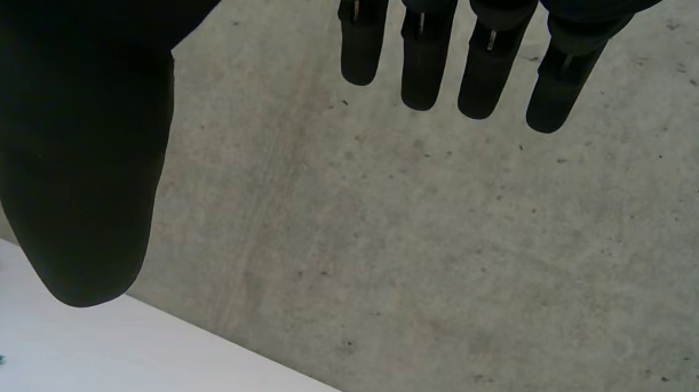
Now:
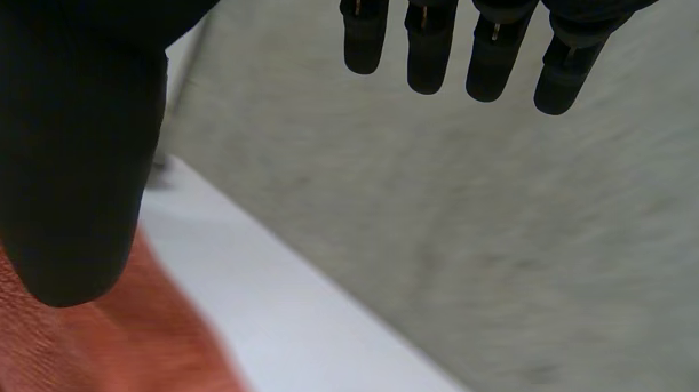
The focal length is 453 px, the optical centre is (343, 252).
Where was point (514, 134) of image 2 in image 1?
[295, 181]
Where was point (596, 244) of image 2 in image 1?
[363, 250]
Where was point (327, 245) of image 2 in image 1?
[167, 287]
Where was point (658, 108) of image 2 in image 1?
[380, 156]
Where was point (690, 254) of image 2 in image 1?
[416, 248]
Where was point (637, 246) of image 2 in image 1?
[387, 248]
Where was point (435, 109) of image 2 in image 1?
[233, 166]
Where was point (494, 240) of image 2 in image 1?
[298, 260]
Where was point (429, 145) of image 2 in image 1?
[235, 195]
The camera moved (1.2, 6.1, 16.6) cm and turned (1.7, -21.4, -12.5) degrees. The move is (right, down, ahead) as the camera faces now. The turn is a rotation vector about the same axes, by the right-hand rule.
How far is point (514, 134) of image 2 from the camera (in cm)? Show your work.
In image 1: (295, 181)
Lens distortion: small
With the camera's turn undone = (295, 181) rotated by (-1.7, 21.4, 12.5) degrees = (482, 202)
Shift in y = 202 - 134 = 68 px
Pixels from centre = 202 - 252 = -50 px
Depth = (focal length × move down - pixels from centre × move ahead) / shift = (453 × 6.1 - (-50) × 16.6) / 68 = (2763.3 - (-830)) / 68 = 3593.3 / 68 = 52.8 cm
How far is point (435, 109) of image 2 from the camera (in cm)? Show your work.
In image 1: (233, 166)
Lens distortion: small
With the camera's turn undone = (233, 166) rotated by (-1.7, 21.4, 12.5) degrees = (423, 178)
Shift in y = 178 - 109 = 69 px
Pixels from centre = 178 - 252 = -74 px
Depth = (focal length × move down - pixels from centre × move ahead) / shift = (453 × 6.1 - (-74) × 16.6) / 69 = (2763.3 - (-1228.4)) / 69 = 3991.7 / 69 = 57.9 cm
